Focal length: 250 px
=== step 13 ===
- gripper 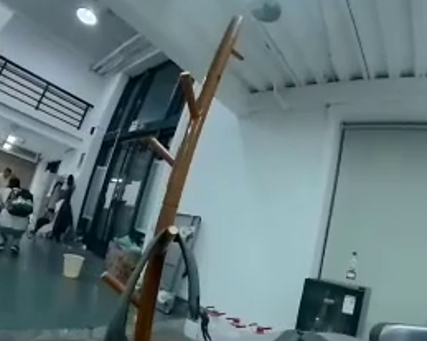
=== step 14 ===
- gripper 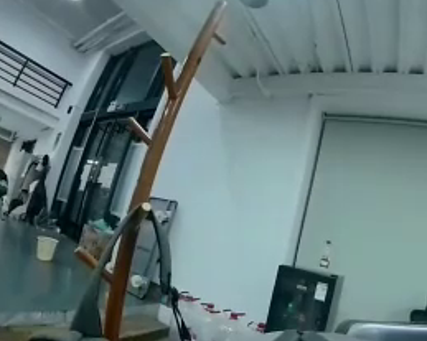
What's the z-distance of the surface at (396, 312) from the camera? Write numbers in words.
One hundred thirty-eight centimetres
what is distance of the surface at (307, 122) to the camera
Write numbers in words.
Two hundred thirty-three centimetres
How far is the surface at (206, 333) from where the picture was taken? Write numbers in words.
One hundred ninety-nine centimetres
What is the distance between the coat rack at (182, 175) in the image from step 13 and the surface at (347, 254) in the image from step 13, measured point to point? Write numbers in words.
One hundred ninety-one centimetres
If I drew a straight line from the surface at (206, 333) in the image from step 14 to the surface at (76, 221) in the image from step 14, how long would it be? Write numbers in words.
Three hundred forty-seven centimetres
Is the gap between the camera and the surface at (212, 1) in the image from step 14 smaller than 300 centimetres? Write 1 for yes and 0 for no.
1
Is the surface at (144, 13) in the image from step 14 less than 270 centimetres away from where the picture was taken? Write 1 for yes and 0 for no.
1
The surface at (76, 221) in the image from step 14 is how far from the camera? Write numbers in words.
Four hundred forty-seven centimetres
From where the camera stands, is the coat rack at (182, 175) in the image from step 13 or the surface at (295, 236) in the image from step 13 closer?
The coat rack at (182, 175) in the image from step 13
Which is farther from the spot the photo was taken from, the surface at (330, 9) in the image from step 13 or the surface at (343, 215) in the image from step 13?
The surface at (343, 215) in the image from step 13
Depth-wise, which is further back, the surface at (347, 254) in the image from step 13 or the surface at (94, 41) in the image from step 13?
The surface at (94, 41) in the image from step 13
